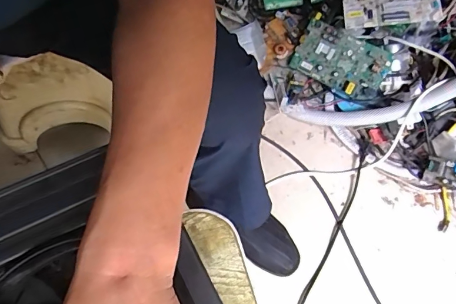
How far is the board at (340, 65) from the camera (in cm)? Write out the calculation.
Edge pixels: (301, 40), (383, 81)
Physical size ≈ 21.5 cm
Apparent size = √((383 − 301)² + (81 − 40)²) = 92 px
Focal length ≈ 400 px
Distance = focal length × physical size ÷ apparent size = 400 × 21.5 ÷ 92 = 93.5 cm
